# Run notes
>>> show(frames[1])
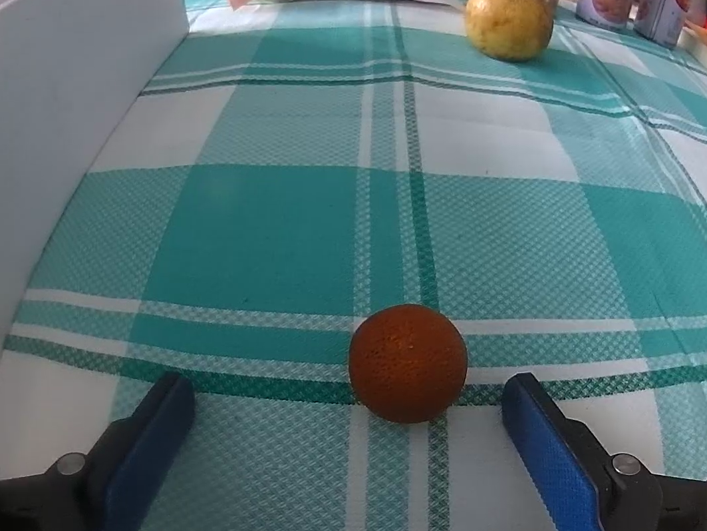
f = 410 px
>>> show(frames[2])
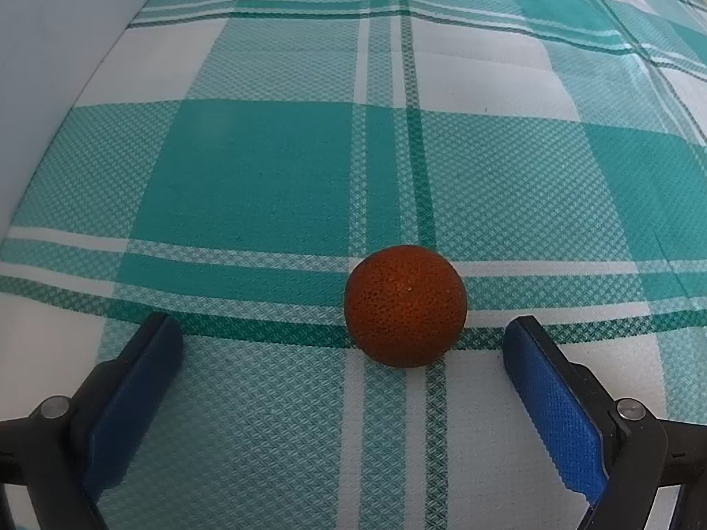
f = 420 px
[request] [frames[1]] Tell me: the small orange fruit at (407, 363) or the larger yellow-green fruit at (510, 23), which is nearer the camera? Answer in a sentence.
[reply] Comparing the small orange fruit at (407, 363) with the larger yellow-green fruit at (510, 23), the nearer to the camera is the small orange fruit.
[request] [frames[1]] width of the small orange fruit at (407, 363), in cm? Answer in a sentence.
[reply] A grasp on the small orange fruit at (407, 363) requires a jaw opening of about 3.1 cm.
